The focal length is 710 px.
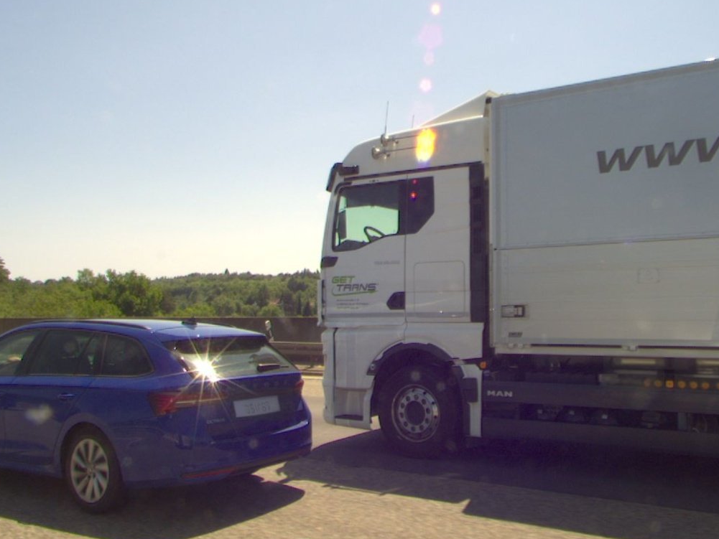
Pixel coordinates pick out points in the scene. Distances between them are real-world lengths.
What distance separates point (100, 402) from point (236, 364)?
1.07 metres

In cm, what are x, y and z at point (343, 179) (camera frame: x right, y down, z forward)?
(-18, -102, 842)

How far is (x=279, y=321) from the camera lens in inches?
821

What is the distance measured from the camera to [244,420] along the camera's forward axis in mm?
5133

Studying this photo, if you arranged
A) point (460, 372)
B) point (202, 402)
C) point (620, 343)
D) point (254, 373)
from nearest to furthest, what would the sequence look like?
point (202, 402) → point (254, 373) → point (620, 343) → point (460, 372)

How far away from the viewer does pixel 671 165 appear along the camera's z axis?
619 centimetres

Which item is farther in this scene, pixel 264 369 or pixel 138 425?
pixel 264 369

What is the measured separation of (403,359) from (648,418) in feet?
8.82

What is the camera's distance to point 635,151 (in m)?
6.36

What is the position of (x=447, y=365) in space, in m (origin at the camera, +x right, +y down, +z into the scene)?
(0.98, 1.05, 7.83)

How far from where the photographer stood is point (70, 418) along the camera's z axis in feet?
18.3

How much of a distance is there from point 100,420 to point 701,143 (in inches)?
212

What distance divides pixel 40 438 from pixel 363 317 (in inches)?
137

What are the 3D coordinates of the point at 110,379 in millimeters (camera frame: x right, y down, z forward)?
(-1921, 822, 5509)

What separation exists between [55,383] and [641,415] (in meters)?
5.18

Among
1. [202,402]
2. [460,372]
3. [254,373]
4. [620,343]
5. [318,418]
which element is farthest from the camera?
[460,372]

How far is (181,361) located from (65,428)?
1.18 m

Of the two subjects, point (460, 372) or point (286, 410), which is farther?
point (460, 372)

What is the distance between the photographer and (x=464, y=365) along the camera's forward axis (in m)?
7.75

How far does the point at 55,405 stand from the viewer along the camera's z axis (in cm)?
573

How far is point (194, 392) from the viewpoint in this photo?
5.06 m

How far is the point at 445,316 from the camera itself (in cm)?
735

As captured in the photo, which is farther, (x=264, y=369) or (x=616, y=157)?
(x=616, y=157)
